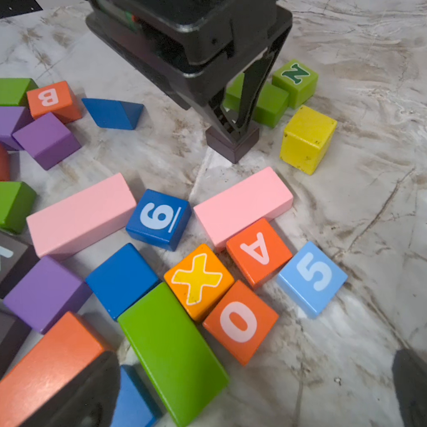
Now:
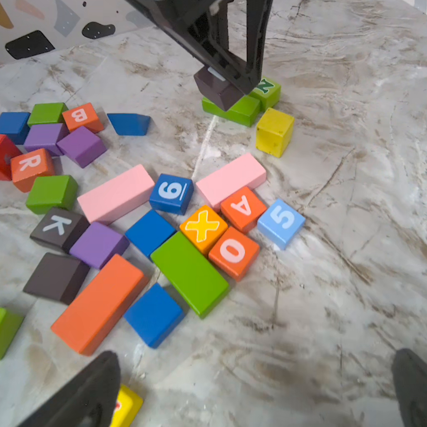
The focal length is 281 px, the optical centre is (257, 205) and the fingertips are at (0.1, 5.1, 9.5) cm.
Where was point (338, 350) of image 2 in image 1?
out of view
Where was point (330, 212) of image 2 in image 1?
[380, 263]
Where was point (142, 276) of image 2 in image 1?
[101, 352]
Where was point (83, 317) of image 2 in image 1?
[4, 417]
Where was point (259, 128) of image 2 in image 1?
[288, 135]
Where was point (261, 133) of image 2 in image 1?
[290, 141]
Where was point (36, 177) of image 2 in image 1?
out of view
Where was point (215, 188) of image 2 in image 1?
[220, 219]
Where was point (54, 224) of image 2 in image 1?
out of view
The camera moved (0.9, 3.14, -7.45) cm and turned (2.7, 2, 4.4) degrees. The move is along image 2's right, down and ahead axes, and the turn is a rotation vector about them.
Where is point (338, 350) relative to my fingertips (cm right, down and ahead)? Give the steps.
In image 1: out of view, so can't triangulate
Estimated depth ≈ 19.9 cm
Right of the camera ≈ 5.8 cm
Down from the camera ≈ 9.6 cm
From the fingertips = (right, down, depth) - fingertips = (5.8, 9.6, 19.9) - (0.1, 5.1, 9.5) = (5.7, 4.5, 10.4) cm
If I closed now, would that point be between the fingertips? no
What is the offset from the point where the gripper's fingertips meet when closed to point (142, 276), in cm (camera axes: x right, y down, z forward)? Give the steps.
In image 1: (101, 352)
Lens distortion: small
With the camera's turn undone = (101, 352) rotated by (-2.7, -2, -4.4) degrees = (96, 385)
Parallax in y = 385 - 276 = 109 px
Pixels from centre = 385 - 205 = 180 px
Depth = (focal length · move down - pixels from centre · move ahead) / parallax = (281 · 3.14 - 180 · (-7.45)) / 109 = (882.34 - (-1341)) / 109 = 2223.34 / 109 = 20.4 cm
Right of the camera ≈ -8.3 cm
Down from the camera ≈ 4.8 cm
From the fingertips = (right, down, depth) - fingertips = (-8.3, 4.8, 20.4) - (0.1, 5.1, 9.5) = (-8.4, -0.3, 10.9) cm
If I closed now, would that point be between the fingertips? no
